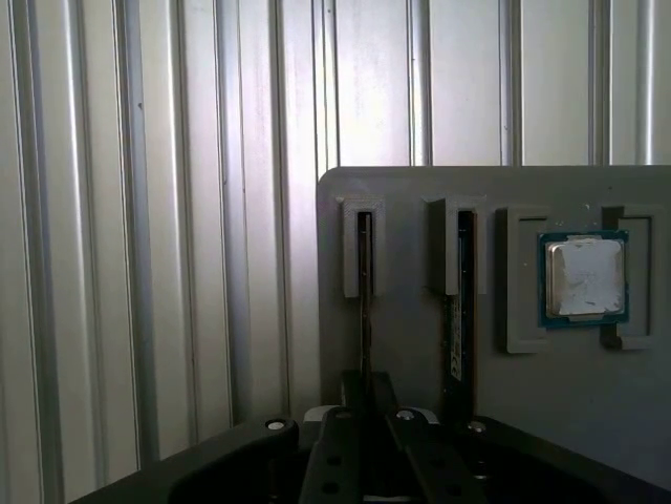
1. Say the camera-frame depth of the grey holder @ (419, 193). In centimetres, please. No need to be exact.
Looking through the camera, the grey holder @ (419, 193) is about 16 centimetres away.
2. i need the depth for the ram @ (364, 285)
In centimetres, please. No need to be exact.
Seen from the camera, the ram @ (364, 285) lies at a depth of 16 centimetres.
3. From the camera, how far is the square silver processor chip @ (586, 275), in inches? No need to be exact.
In this image, the depth of the square silver processor chip @ (586, 275) is roughly 6 inches.
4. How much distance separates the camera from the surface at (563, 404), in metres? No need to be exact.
From where the picture was taken, the surface at (563, 404) is about 0.17 metres away.
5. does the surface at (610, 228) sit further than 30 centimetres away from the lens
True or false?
False.
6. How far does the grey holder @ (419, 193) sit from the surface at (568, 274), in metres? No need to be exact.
Going straight from the surface at (568, 274) to the grey holder @ (419, 193) covers 0.06 metres.
